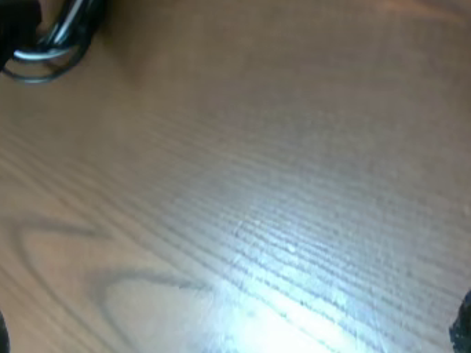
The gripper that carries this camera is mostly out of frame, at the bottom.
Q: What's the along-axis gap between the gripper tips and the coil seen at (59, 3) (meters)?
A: The forward offset of the coil seen at (59, 3) from the gripper's fingertips along the approach axis is 0.272 m.
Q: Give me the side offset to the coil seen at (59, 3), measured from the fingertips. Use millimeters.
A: With respect to the gripper tips, the lateral displacement of the coil seen at (59, 3) is 117 mm left.
